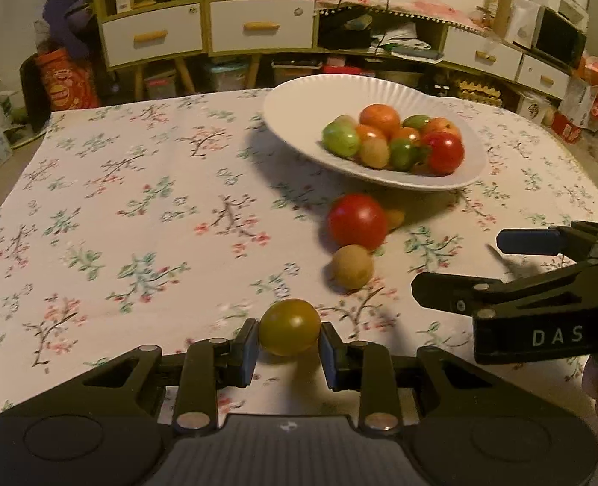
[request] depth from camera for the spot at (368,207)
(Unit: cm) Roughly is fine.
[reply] Approximately 20 centimeters.
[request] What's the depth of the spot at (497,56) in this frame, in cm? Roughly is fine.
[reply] Approximately 103 centimeters.
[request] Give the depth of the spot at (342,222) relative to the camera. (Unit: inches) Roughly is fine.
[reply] Approximately 8 inches.
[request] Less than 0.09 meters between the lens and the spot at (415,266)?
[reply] No.
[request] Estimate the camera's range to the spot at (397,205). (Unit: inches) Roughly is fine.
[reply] Approximately 9 inches.
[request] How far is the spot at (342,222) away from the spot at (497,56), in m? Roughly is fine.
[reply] Approximately 1.46 meters.
